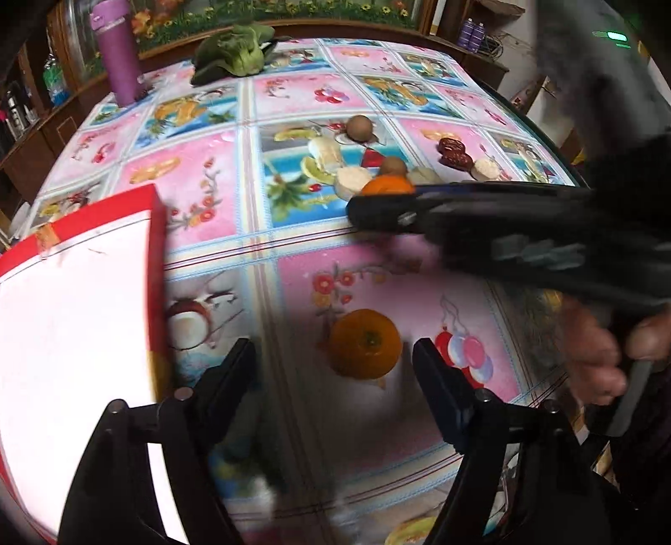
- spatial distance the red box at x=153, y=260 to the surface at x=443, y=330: 162 mm
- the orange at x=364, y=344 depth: 99 mm
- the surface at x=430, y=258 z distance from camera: 152 mm
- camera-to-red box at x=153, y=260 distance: 114 mm
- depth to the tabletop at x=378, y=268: 145 mm
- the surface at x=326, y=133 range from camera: 201 mm
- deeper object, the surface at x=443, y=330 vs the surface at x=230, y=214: the surface at x=230, y=214
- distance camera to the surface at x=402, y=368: 120 mm
